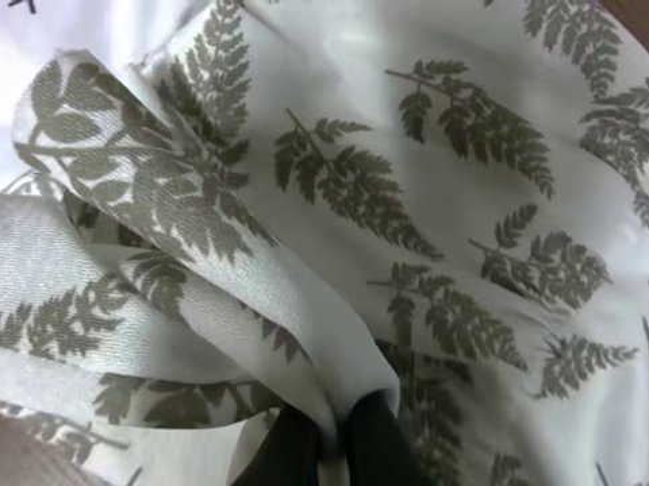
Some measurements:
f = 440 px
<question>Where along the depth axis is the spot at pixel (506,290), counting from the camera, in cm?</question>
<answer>about 21 cm</answer>
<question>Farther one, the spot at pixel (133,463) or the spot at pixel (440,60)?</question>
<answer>the spot at pixel (440,60)</answer>
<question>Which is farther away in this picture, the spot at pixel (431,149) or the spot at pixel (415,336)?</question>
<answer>the spot at pixel (431,149)</answer>
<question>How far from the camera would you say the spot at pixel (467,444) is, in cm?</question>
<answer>about 20 cm</answer>
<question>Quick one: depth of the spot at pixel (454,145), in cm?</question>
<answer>about 22 cm</answer>
